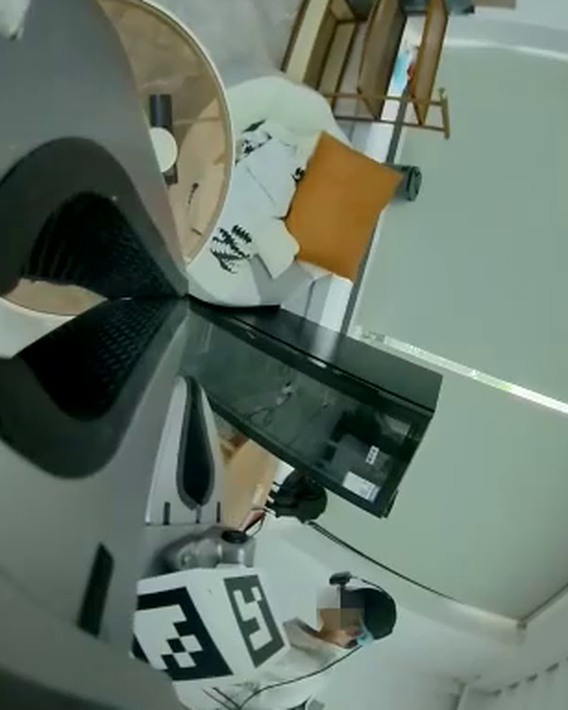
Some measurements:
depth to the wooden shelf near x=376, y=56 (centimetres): 66
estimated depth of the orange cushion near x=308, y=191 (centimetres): 96
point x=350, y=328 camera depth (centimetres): 156
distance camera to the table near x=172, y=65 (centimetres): 35
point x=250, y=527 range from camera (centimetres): 161
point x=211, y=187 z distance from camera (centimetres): 57
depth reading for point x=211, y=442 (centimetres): 23
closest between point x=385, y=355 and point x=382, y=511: point x=382, y=511
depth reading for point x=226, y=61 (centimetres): 69
